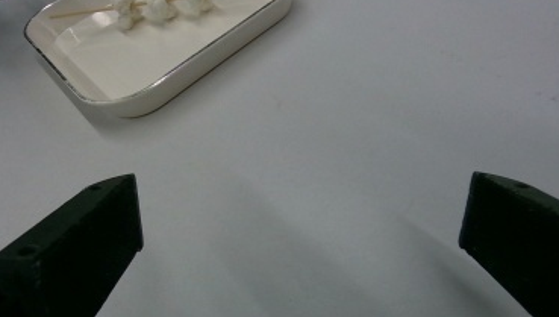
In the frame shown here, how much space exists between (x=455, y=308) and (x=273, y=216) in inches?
2.59

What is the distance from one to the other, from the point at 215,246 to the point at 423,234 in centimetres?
7.5

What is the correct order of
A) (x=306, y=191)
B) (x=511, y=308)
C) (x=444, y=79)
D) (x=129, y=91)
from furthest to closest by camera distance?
(x=129, y=91) > (x=444, y=79) > (x=306, y=191) > (x=511, y=308)

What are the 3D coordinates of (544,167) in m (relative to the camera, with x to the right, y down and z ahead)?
(0.098, 0.003, 0.124)

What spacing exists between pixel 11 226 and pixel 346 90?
0.546ft

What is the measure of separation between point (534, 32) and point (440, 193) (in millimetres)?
110

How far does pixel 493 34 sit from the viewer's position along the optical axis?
0.171 m

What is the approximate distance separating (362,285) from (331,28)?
0.146 meters

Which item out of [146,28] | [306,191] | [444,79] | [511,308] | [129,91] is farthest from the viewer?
[146,28]

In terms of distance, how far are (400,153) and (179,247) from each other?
9.6cm

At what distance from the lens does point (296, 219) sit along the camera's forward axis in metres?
0.125

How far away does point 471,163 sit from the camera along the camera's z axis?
5.08 inches

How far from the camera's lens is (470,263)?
0.353 feet

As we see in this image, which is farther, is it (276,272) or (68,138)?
(68,138)

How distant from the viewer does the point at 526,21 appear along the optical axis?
17.3 centimetres

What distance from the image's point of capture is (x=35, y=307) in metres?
0.052

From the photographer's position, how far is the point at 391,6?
19.8 cm

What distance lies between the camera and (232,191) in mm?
137

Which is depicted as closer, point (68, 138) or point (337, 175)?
point (337, 175)

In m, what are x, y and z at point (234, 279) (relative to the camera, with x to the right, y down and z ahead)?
(-0.016, 0.043, 0.115)

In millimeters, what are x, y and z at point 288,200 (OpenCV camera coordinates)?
(3, 17, 130)

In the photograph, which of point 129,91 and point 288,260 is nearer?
point 288,260

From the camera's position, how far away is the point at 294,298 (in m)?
0.108
